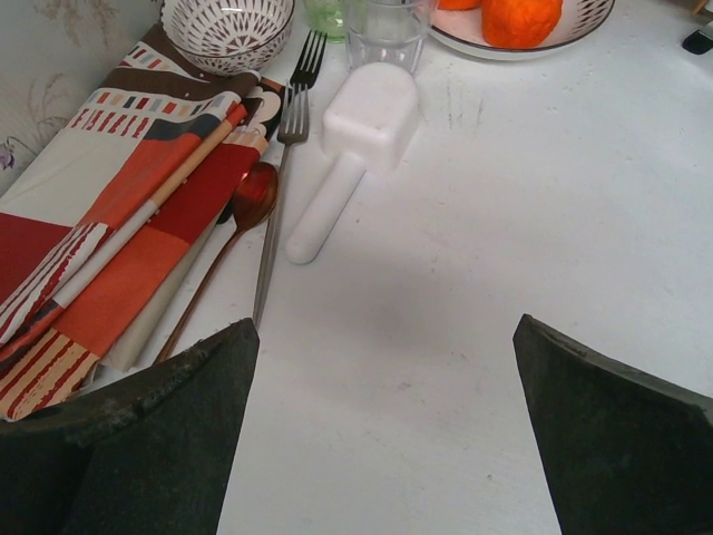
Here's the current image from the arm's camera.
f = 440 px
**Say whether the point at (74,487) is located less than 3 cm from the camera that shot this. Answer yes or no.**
no

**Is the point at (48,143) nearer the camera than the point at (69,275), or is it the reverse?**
the point at (69,275)

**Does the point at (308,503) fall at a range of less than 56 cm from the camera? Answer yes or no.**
yes

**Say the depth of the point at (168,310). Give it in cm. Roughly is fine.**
31 cm

